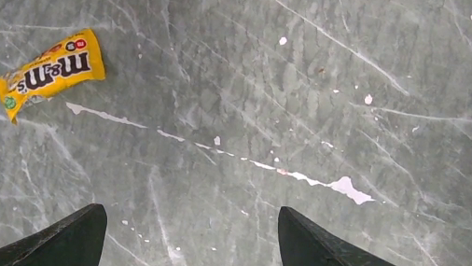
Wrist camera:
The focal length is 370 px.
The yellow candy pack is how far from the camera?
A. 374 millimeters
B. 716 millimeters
A
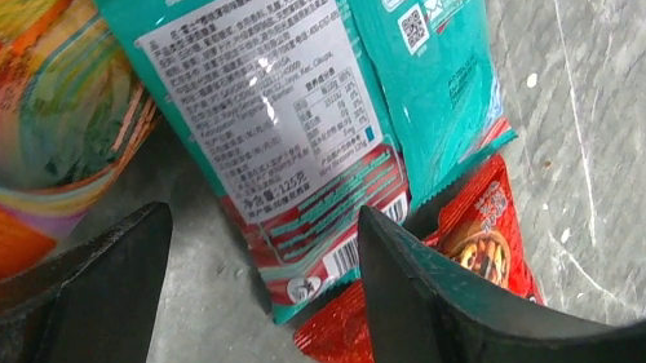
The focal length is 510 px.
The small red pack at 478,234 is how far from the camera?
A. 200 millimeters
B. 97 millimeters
A
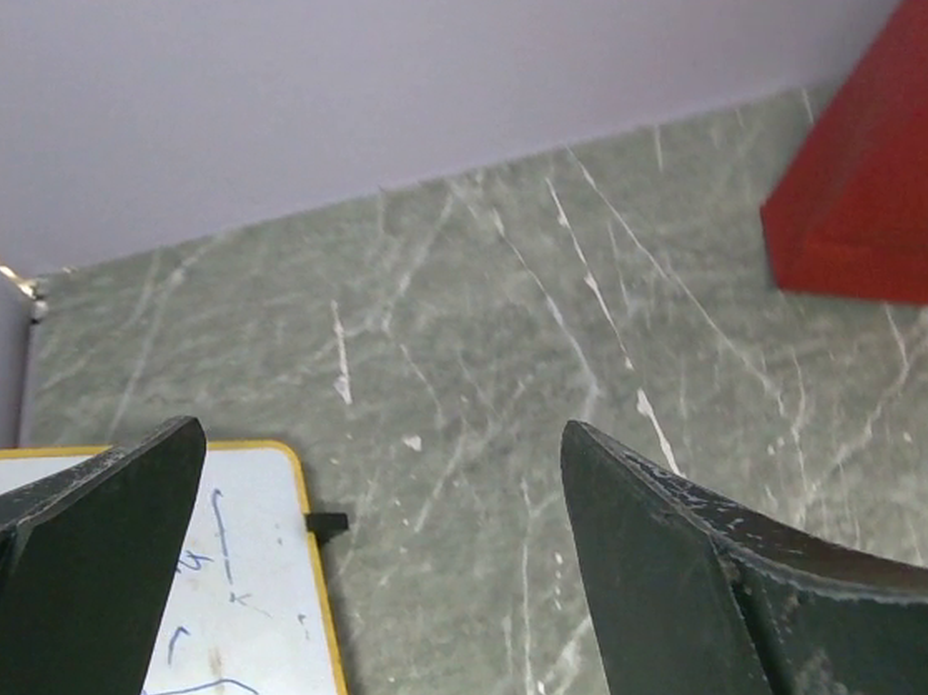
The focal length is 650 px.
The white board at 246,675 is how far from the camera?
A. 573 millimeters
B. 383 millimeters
B
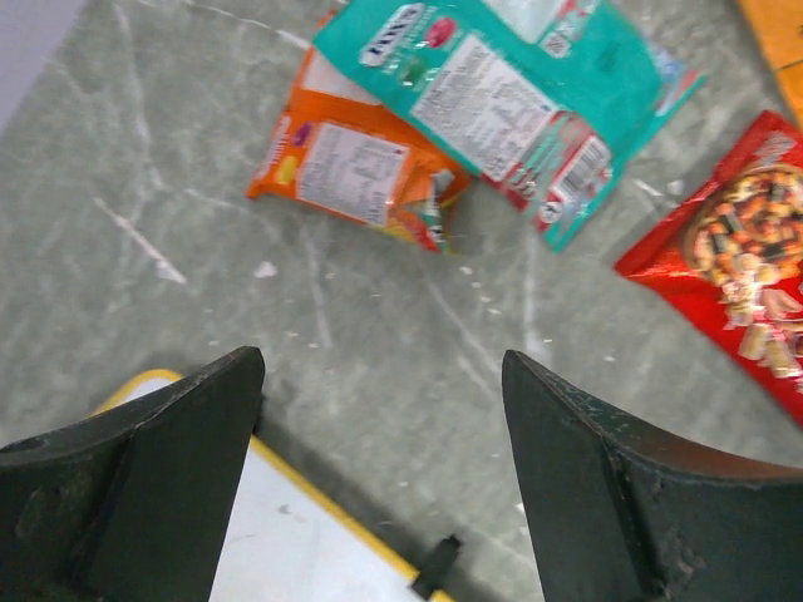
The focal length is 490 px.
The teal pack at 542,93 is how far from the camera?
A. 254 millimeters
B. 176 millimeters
A
